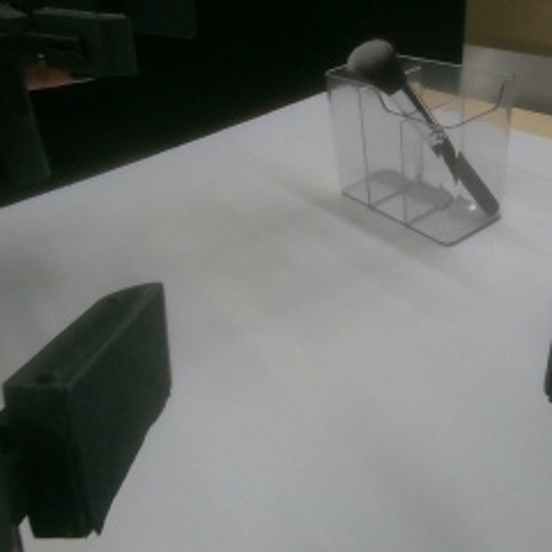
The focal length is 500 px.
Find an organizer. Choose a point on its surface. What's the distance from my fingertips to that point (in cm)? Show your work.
Where the fingertips would meet: pixel (351, 305), depth ≈ 11.2 cm
Organizer: pixel (399, 178), depth ≈ 35.8 cm
Ahead = object depth - fingertip depth = 35.8 - 11.2 = 24.6 cm
Right of the fingertips ≈ 5.4 cm
Down from the fingertips ≈ -7.6 cm
Total distance = √(ahead² + right² + down²) = √(24.6² + 5.4² + (-7.6)²) = 26.3 cm
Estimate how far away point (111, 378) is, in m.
0.074
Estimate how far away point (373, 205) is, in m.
0.400
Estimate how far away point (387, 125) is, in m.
0.338
